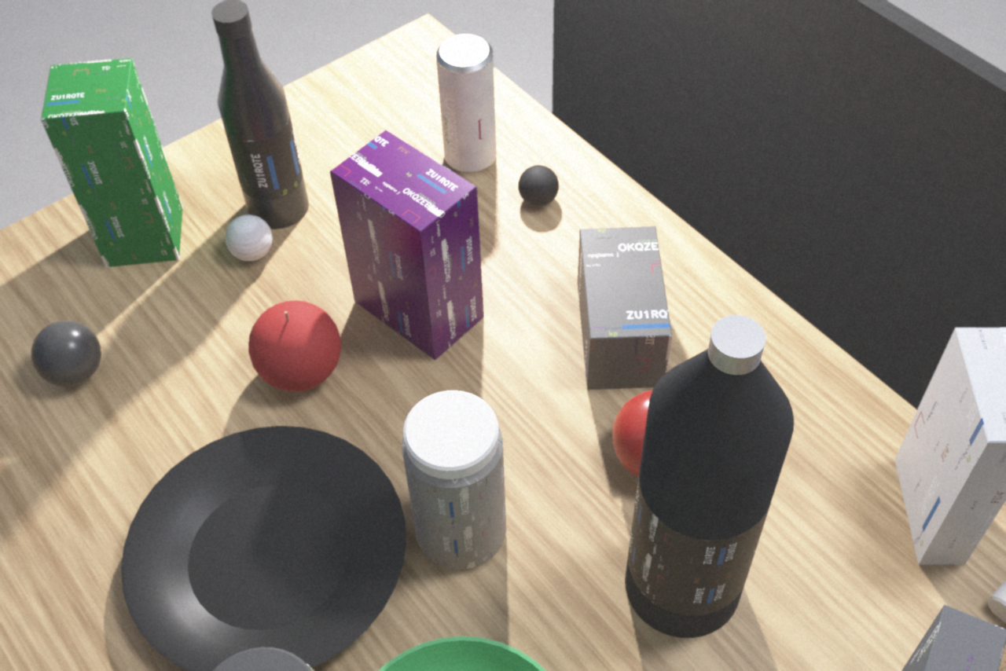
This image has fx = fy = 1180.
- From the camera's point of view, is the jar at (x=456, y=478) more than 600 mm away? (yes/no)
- yes
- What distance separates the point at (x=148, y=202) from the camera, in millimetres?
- 1047 mm
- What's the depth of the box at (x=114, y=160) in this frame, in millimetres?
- 1004 mm
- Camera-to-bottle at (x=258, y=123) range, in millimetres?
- 1027 mm
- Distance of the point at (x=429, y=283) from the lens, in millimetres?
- 953 mm
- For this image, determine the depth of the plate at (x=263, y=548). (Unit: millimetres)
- 922 mm
